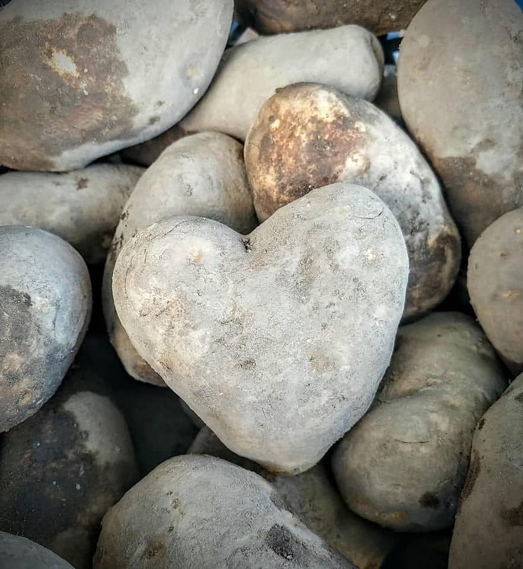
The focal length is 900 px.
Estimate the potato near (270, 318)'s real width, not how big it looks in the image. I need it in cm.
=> about 7.8 cm
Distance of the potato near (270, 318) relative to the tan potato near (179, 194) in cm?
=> about 6.2 cm
